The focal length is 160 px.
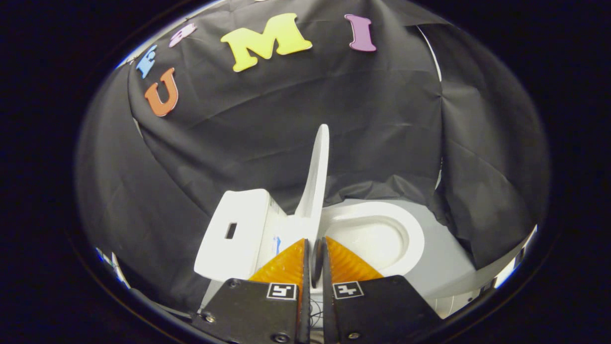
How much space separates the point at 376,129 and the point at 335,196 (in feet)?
2.091

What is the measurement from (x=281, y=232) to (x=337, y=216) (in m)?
0.213

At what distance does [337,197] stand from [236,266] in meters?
0.996

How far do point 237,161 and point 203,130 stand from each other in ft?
1.130

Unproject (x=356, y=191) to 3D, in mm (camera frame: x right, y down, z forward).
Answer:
(373, 161, 1134)

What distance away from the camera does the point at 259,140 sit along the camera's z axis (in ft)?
2.968

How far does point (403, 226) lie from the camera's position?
0.447 m

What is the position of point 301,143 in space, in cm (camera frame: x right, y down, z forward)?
(-2.7, -18.8, 92.4)

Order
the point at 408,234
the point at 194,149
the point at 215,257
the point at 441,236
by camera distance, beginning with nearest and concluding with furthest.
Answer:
the point at 215,257
the point at 408,234
the point at 441,236
the point at 194,149

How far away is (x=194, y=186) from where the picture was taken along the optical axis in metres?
1.077

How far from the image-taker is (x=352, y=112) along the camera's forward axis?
0.786 metres

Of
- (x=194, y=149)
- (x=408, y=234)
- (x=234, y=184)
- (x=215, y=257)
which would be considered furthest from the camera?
(x=234, y=184)

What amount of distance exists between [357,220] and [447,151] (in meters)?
0.764

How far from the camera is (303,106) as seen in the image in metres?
0.767

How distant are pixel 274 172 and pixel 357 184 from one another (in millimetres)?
594

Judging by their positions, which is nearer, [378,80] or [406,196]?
[378,80]

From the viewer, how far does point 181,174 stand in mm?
989

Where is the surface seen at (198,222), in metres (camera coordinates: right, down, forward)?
(-0.927, 0.486, 1.075)

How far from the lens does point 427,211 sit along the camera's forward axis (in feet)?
2.659

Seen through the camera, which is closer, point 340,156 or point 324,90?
point 324,90

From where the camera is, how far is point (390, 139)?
85.9 cm

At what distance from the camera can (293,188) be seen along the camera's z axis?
3.796ft
